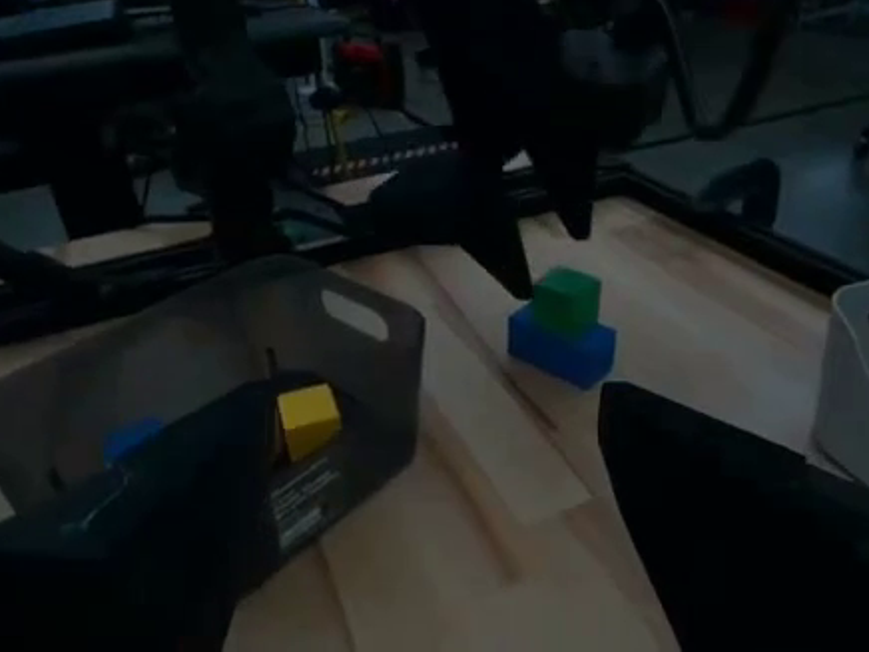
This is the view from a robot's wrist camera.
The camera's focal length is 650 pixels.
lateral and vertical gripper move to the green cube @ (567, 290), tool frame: right: 4 in; down: 3 in
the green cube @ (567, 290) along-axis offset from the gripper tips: 10 in
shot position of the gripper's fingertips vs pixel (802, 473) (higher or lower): higher
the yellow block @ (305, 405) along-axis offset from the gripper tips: 8 in
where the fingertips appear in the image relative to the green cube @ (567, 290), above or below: below
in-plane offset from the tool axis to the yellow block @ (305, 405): left: 2 in; down: 5 in
